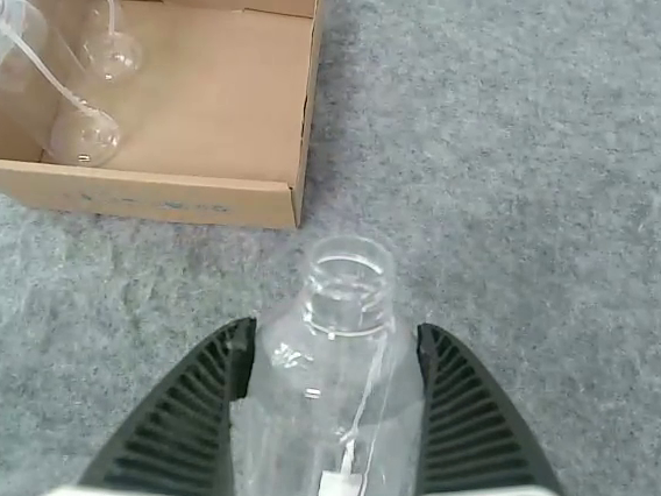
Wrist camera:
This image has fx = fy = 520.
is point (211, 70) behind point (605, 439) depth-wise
Yep.
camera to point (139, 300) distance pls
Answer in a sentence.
The scene depth at point (139, 300) is 29 centimetres.
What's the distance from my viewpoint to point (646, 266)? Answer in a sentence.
Looking through the camera, point (646, 266) is about 29 centimetres away.
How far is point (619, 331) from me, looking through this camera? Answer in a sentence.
Measured from the camera, point (619, 331) is 27 centimetres away.
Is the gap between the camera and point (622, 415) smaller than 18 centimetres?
Nope.
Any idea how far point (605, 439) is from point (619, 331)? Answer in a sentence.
The 3D distance between point (605, 439) and point (619, 331) comes to 6 centimetres.
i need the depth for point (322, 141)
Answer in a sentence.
As far as I can tell, point (322, 141) is 32 centimetres from the camera.
